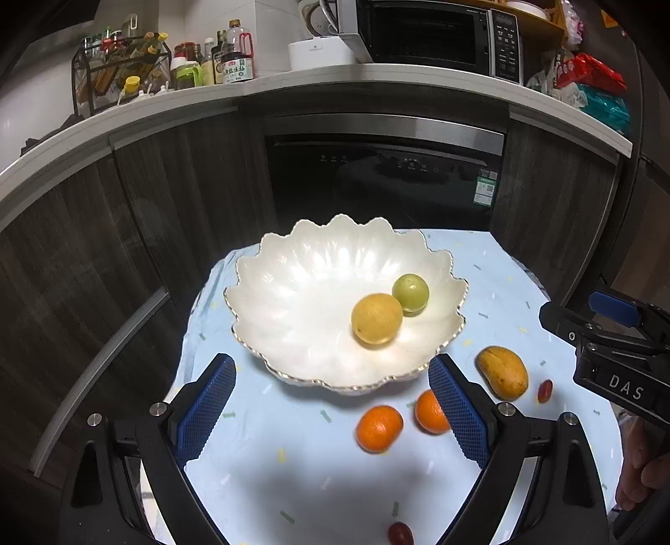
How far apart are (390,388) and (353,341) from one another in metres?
0.071

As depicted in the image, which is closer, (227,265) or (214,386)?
(214,386)

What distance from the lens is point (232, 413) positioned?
23.1 centimetres

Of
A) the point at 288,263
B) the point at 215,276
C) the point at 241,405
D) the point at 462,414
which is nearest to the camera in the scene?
the point at 462,414

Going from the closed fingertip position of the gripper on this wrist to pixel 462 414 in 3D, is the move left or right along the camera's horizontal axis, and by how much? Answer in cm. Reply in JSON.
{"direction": "right", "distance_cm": 4.6}

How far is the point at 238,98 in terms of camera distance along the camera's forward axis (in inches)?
19.80

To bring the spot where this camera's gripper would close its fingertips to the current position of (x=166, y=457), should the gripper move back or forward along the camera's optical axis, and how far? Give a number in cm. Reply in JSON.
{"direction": "back", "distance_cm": 8.4}

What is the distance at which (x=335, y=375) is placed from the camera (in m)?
0.256

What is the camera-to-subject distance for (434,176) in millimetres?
502

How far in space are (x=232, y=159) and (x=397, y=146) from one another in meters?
0.405

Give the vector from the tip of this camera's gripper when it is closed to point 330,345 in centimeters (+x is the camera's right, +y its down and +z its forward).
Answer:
(-0.1, 3.5, 16.2)

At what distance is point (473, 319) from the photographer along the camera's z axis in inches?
12.34

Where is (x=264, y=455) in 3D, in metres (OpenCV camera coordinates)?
(-0.063, 0.161, 0.199)

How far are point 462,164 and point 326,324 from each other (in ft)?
1.445

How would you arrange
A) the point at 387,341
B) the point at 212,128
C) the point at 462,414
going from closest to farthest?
the point at 462,414
the point at 387,341
the point at 212,128

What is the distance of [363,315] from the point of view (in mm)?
265

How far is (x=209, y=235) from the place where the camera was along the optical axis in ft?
1.890

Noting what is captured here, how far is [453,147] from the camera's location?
1.455 feet

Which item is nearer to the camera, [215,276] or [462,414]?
[462,414]

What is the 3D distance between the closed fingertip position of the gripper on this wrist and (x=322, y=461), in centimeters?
14.3

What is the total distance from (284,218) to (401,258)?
18.74 inches

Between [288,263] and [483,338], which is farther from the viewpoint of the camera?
[288,263]

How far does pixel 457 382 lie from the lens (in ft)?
0.275

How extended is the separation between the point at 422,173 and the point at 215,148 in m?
0.484

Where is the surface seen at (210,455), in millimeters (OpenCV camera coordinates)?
(-119, 168, 192)

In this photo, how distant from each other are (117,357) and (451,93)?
0.858 metres

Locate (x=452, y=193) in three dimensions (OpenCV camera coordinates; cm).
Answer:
(27.1, -20.7, 50.8)
